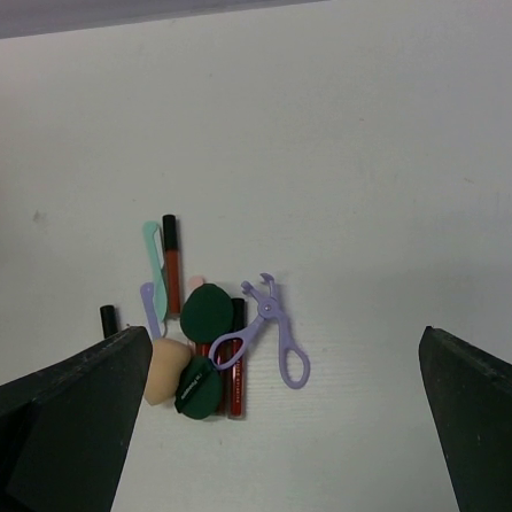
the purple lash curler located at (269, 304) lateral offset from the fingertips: left: 1.2 cm
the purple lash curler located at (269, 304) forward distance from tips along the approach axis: 15.2 cm
